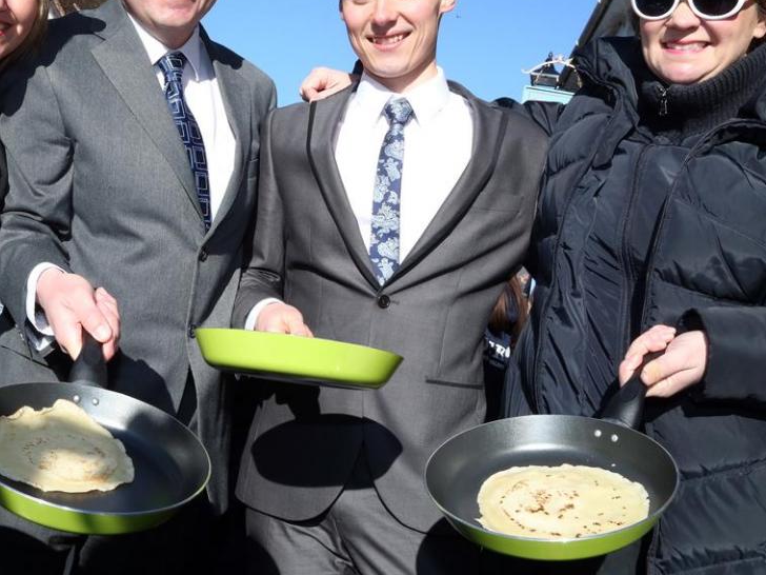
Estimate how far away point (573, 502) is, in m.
2.062
